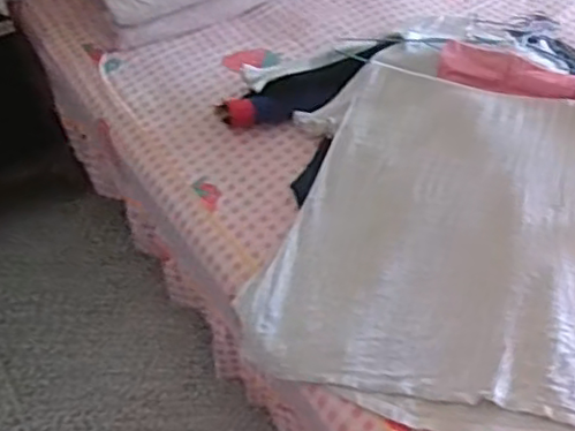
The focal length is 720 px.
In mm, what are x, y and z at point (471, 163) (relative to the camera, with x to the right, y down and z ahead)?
(350, -99, 1336)

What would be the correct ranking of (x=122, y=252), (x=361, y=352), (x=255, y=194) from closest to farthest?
(x=361, y=352) < (x=255, y=194) < (x=122, y=252)

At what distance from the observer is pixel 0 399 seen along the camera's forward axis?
6.170 feet

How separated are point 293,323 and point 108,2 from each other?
0.996 metres

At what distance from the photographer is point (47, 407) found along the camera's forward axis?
1.834 meters

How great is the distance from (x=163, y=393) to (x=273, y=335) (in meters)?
0.640

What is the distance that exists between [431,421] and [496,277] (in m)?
0.256

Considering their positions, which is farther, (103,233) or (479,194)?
(103,233)

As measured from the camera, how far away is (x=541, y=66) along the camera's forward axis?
143.1 cm

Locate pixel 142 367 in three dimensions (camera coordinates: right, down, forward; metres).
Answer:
(-0.332, 0.354, 1.870)

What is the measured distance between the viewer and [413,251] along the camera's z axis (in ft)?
4.138

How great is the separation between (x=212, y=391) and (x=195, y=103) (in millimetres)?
662

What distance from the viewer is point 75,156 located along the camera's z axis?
212.2 centimetres

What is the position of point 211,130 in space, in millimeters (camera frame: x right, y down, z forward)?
(-163, -193, 1663)

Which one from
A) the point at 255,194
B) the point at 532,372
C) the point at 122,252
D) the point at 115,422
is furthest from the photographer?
the point at 122,252

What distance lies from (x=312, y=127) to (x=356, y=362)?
0.560 meters

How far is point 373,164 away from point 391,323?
33.5 cm

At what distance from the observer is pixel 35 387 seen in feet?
6.130

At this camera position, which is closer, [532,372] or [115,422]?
[532,372]

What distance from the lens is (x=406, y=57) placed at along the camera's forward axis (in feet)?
5.208

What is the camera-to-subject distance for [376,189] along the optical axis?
4.470 ft

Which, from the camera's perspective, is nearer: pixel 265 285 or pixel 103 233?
pixel 265 285

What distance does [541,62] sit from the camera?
4.773ft
